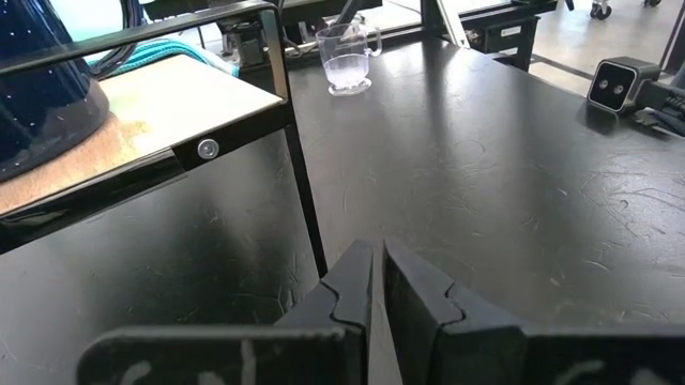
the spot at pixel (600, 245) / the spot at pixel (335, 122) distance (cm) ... 30.7
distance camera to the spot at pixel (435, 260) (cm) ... 24.3
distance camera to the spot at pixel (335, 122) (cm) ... 44.1
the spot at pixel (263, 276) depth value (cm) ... 25.6
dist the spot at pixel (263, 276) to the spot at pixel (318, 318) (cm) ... 20.5
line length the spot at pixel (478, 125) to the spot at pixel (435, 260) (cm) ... 20.4
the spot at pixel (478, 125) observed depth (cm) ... 38.2
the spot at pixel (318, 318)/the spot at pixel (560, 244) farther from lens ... spot at pixel (560, 244)
